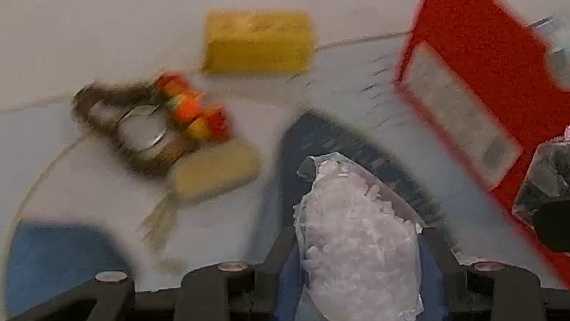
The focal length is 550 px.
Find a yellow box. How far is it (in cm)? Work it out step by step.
Position in the image: (244, 41)
Opposite edges: (206, 42), (314, 42)
Apparent size = 314 - 206 = 108 px
True size ≈ 6.9 cm
Depth = focal length × true size / apparent size = 550 × 6.9 / 108 = 35.1 cm
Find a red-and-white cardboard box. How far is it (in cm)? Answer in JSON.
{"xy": [474, 74], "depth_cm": 32.2}
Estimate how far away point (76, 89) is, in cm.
31.4
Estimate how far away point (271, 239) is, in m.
0.28
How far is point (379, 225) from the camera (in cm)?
15.4
